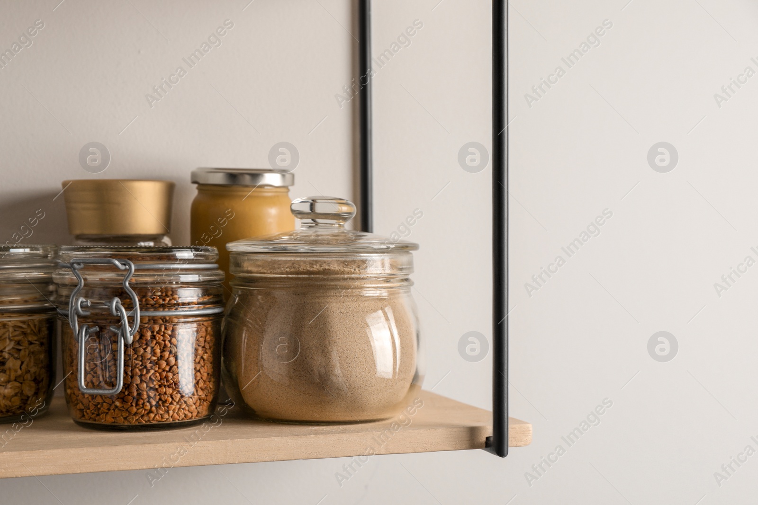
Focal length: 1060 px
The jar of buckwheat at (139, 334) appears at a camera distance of sixty-four centimetres.
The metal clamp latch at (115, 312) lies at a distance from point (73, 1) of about twenty-eight centimetres.
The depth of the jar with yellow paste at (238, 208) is seventy-four centimetres.
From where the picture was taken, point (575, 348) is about ninety-three centimetres away.
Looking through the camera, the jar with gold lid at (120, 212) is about seventy-two centimetres away.
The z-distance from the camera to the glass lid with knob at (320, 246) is sixty-six centimetres.
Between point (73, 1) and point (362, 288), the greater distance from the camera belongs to point (73, 1).
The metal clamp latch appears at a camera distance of sixty-three centimetres.
